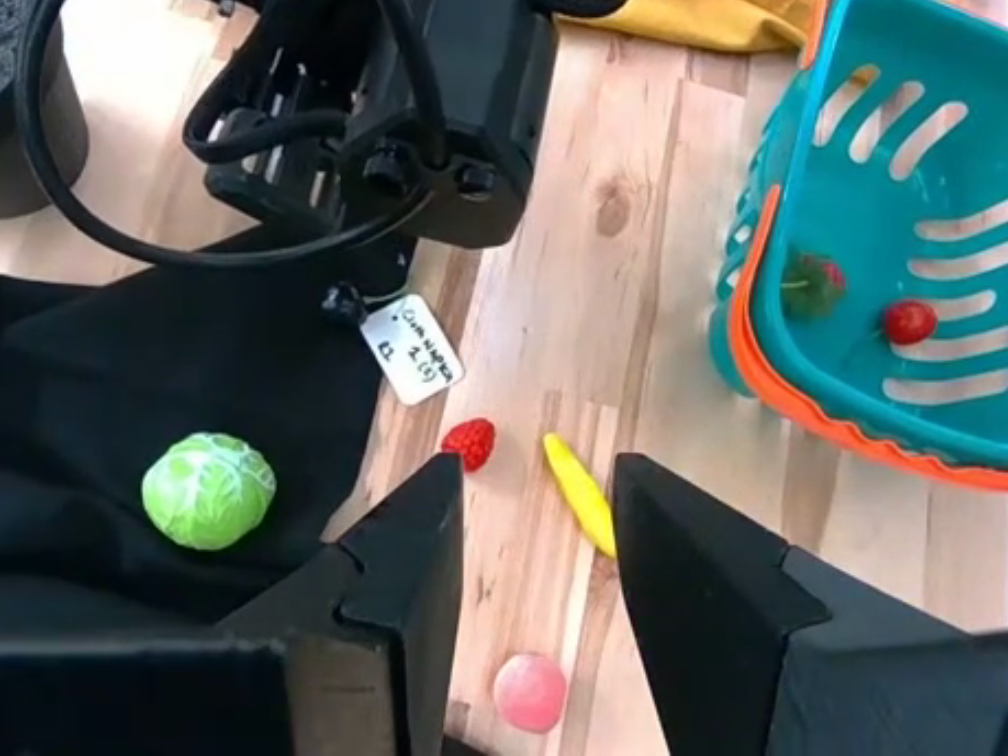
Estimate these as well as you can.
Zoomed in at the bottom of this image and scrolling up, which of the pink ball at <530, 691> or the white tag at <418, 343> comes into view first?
The pink ball.
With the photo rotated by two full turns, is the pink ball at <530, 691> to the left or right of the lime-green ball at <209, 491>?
Right.
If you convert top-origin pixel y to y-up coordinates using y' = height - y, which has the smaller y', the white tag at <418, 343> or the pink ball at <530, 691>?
The pink ball.
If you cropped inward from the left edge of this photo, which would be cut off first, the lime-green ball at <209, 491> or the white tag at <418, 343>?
The lime-green ball.
